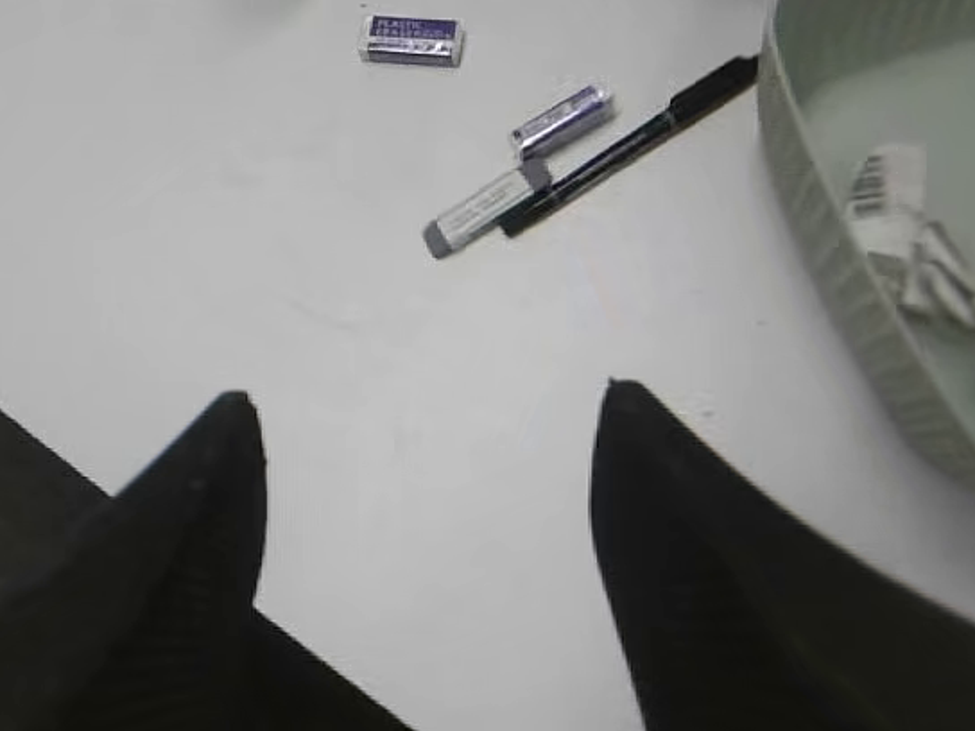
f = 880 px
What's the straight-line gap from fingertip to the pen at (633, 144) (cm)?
That's about 28.8 centimeters.
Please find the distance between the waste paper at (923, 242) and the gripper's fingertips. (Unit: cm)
Around 28.8 centimeters to the waste paper at (923, 242).
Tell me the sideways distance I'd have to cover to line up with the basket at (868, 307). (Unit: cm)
For the basket at (868, 307): 14.9 centimeters to the right.
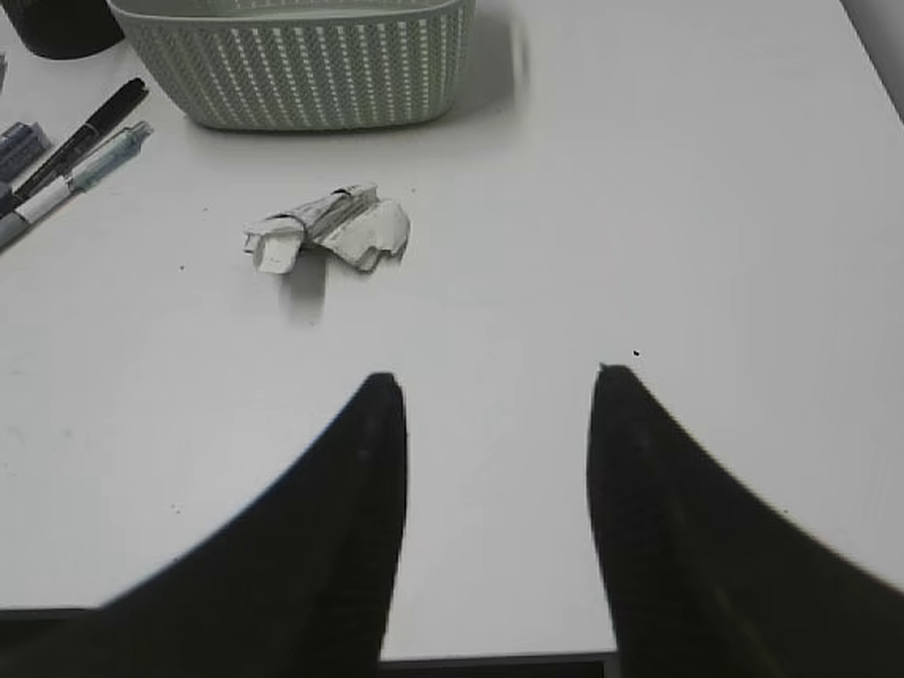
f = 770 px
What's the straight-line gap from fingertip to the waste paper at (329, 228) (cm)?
That's about 31.9 centimeters.
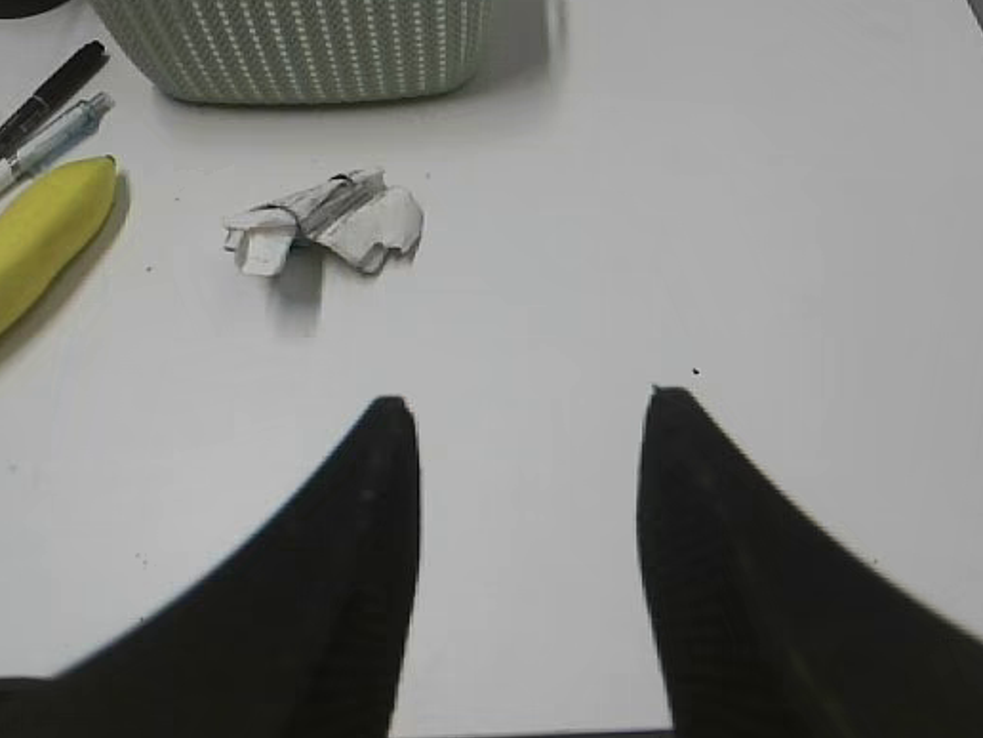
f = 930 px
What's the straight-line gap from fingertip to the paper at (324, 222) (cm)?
That's about 31.8 centimeters.
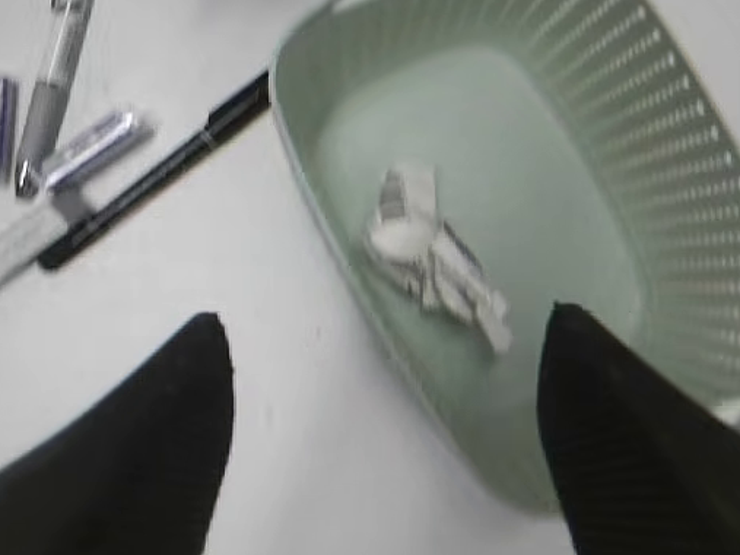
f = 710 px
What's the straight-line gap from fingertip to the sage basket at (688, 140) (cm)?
That's about 21.6 centimeters.
